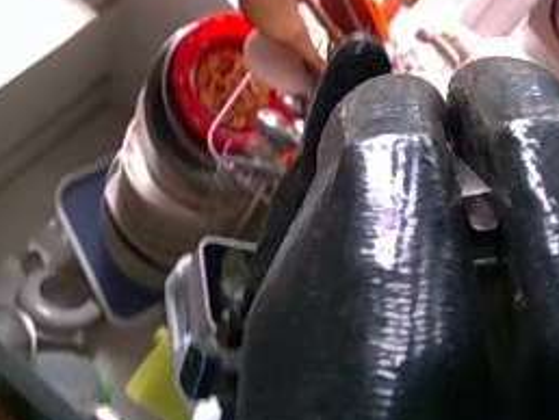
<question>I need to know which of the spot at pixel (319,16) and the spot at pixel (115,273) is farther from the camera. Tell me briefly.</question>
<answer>Farther: the spot at pixel (115,273)</answer>
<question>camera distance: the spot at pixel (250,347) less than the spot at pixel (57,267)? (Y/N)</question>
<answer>Y</answer>
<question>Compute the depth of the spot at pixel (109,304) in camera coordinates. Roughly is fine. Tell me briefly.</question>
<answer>117 centimetres, roughly.</answer>
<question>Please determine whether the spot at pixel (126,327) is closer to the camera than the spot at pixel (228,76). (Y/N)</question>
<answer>N</answer>
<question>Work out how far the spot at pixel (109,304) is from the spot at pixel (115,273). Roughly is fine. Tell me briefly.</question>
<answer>Roughly 4 centimetres.</answer>
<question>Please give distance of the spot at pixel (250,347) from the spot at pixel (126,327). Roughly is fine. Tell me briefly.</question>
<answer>It comes to 115 centimetres.</answer>
